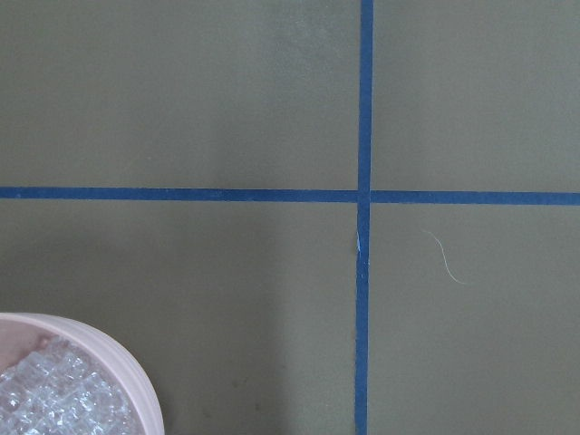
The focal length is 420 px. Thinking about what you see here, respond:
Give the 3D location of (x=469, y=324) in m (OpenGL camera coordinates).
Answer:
(0.144, -0.088, -0.338)

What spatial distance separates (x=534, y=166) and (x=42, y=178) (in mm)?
411

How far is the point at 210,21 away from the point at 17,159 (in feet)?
0.667

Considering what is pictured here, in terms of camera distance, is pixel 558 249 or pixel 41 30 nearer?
pixel 558 249

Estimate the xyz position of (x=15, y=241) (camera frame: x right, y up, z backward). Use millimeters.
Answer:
(-235, -22, -357)

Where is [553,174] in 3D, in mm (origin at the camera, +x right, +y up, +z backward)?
(212, 34, -339)

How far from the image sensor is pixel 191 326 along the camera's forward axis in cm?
34.7

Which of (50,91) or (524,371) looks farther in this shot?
(50,91)

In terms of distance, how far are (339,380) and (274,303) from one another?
0.082 m

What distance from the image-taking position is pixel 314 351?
13.50 inches

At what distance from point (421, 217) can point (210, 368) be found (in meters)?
0.213

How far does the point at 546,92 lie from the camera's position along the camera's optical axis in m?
0.341

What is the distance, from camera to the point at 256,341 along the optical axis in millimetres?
345

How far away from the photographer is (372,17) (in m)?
0.349

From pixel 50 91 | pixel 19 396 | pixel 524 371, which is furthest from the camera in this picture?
pixel 50 91

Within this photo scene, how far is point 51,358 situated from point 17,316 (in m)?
0.080

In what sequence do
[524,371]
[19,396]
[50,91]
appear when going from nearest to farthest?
[19,396], [524,371], [50,91]

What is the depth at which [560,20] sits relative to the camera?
0.342 metres

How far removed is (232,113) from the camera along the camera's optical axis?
1.156 feet

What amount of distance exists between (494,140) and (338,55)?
14.5 centimetres

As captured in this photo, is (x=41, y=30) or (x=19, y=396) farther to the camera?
(x=41, y=30)

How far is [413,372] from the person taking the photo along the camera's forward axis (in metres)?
0.339

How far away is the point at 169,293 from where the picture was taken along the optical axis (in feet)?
1.146
